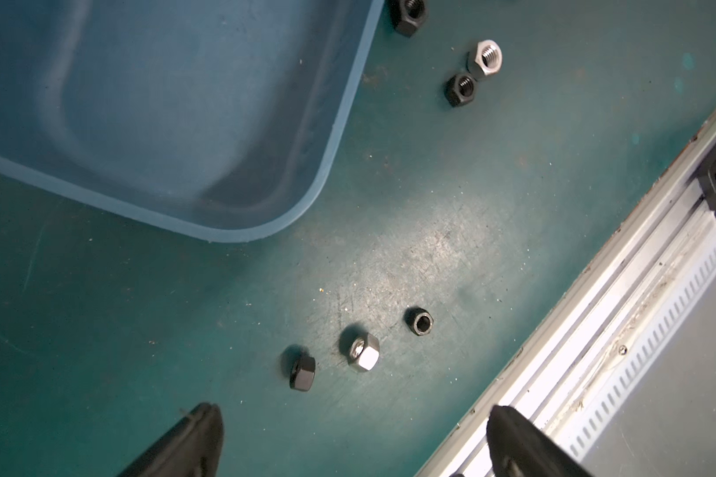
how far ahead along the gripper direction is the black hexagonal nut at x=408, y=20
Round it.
Estimated 8 inches.
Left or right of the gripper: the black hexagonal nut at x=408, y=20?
For the black hexagonal nut at x=408, y=20, it's right.
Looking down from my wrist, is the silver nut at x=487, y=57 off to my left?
No.
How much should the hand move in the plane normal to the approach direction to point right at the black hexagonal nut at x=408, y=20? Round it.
Shift 1 inch to the right and 5 inches up.
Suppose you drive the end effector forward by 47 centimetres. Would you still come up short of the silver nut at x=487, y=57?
No.
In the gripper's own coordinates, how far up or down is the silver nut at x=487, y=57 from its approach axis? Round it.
The up/down move of the end effector in its own frame that lines it up with the silver nut at x=487, y=57 is 4 inches up.
